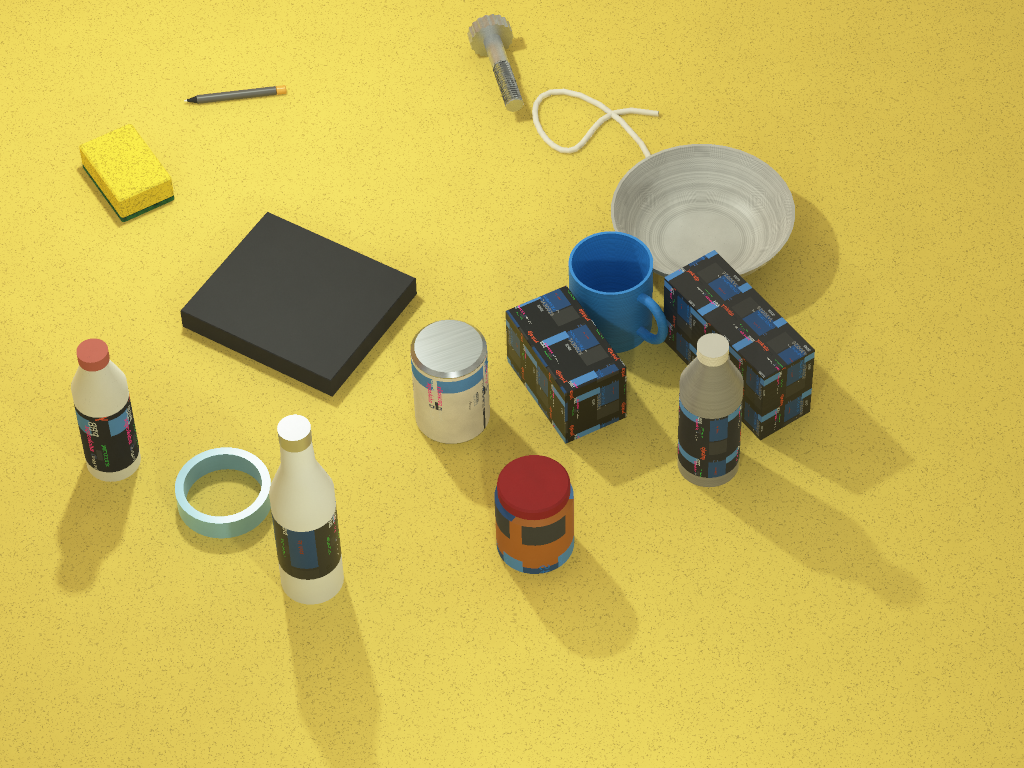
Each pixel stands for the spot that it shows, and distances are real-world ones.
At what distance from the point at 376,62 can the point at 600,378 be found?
0.571 m

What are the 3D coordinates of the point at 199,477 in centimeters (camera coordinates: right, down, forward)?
(-30.5, 9.1, 308.5)

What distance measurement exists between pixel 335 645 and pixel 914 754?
1.791ft

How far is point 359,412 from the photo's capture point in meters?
3.133

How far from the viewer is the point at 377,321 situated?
3174 mm

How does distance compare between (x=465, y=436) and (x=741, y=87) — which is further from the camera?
(x=741, y=87)

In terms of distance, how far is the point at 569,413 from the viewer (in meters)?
3.068

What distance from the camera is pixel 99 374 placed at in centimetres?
298.0

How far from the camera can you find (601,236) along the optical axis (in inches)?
124.32

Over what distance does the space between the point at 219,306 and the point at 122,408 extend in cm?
21.7

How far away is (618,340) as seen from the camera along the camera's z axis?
3.159m

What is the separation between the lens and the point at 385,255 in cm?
326.5

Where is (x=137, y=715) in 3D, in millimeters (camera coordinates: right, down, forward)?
(-345, 306, 2912)

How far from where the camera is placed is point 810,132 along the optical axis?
3.362 m

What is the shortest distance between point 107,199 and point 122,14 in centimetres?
28.3

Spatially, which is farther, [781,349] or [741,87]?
[741,87]
